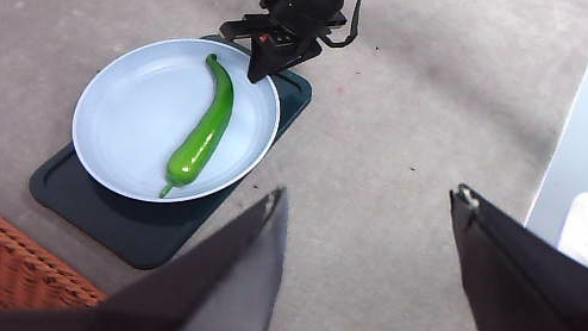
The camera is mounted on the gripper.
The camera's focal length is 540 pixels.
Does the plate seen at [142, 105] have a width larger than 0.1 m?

Yes.

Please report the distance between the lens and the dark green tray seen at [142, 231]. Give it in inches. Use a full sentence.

The estimated depth of the dark green tray seen at [142, 231] from the camera is 19.8 in.

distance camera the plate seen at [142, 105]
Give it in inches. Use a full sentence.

From the viewpoint of this photo, the plate seen at [142, 105] is 23.5 in away.

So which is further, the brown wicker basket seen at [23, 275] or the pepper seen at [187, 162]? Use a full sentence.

Of the brown wicker basket seen at [23, 275] and the pepper seen at [187, 162], the more distant from the viewpoint is the pepper.

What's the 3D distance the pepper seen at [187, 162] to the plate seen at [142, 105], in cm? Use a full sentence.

In the real scene, the pepper seen at [187, 162] and the plate seen at [142, 105] are separated by 10.8 cm, point to point.

